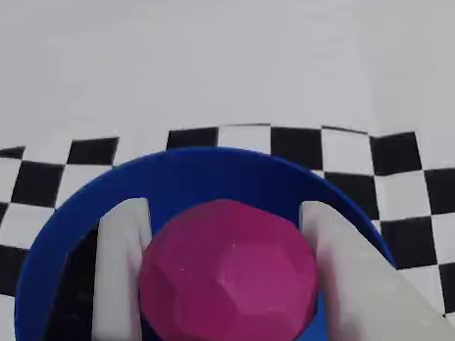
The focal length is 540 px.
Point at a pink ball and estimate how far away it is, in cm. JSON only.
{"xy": [228, 277], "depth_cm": 8.3}
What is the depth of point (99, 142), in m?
0.210
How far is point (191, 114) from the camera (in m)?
0.219
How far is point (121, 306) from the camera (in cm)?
8.0
